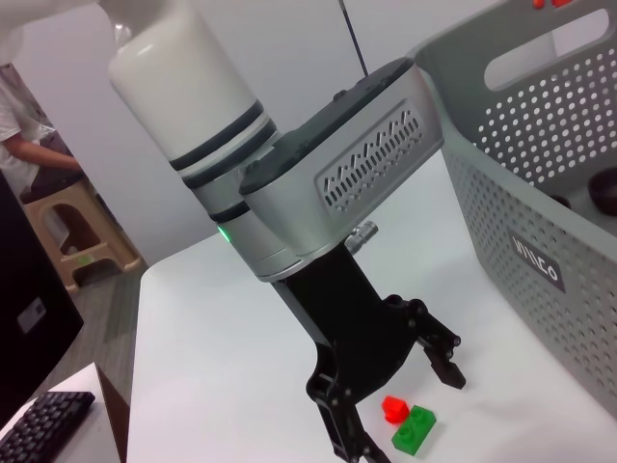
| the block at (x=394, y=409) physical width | 1.9 cm |
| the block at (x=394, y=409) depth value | 41.0 cm |
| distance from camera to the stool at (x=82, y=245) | 264.5 cm |
